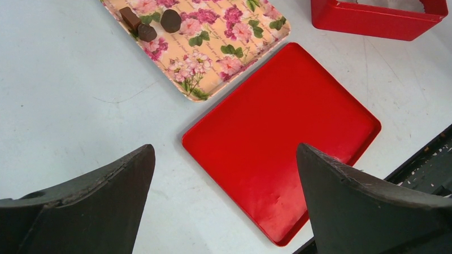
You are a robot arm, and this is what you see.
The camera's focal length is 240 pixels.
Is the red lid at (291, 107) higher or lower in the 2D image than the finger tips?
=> Higher
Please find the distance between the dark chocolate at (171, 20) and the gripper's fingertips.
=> Roughly 287mm
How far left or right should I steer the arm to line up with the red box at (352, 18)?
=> Right by 204mm
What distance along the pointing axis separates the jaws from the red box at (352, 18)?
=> Roughly 291mm
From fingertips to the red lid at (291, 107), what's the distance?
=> Roughly 250mm
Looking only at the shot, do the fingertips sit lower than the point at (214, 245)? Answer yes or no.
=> No
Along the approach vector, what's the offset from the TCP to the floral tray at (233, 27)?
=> Roughly 288mm
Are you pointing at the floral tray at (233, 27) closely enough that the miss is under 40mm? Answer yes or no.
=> No
